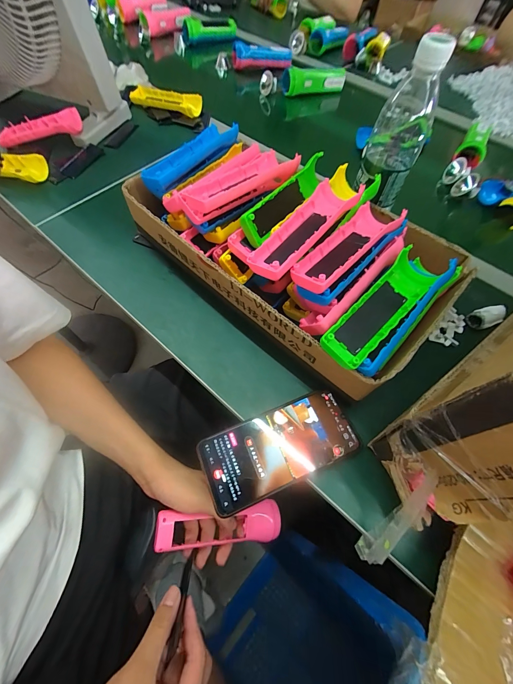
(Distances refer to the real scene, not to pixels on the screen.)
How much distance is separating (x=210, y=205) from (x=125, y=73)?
68.1 centimetres

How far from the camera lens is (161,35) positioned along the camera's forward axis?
0.870 m

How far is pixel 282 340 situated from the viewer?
1.077 feet

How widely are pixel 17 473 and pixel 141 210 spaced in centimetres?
31.6

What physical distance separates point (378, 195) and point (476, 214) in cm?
30.5

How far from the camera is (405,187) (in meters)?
0.610

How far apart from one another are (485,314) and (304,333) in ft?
0.901

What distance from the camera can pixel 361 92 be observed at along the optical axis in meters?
0.804

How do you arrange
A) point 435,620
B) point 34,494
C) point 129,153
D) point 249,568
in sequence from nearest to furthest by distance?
point 435,620, point 34,494, point 129,153, point 249,568

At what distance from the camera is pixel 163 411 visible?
413 mm

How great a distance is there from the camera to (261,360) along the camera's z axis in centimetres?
36.0

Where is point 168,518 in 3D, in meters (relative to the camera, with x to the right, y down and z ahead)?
(-0.103, 0.208, 0.331)

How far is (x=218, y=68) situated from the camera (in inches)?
32.07

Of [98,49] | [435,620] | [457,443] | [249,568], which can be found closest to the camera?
[457,443]

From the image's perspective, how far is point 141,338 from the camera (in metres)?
1.243

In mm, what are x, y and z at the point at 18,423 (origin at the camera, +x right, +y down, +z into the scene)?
(-231, 79, 273)

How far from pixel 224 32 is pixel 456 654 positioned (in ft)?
4.627

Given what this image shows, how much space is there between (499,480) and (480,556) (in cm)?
12.7

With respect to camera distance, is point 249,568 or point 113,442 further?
point 249,568

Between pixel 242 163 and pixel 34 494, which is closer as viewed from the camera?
pixel 34 494

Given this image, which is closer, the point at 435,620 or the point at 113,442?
the point at 435,620

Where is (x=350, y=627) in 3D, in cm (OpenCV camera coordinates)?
(24.3, 74.0, 72.8)

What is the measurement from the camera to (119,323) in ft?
4.129
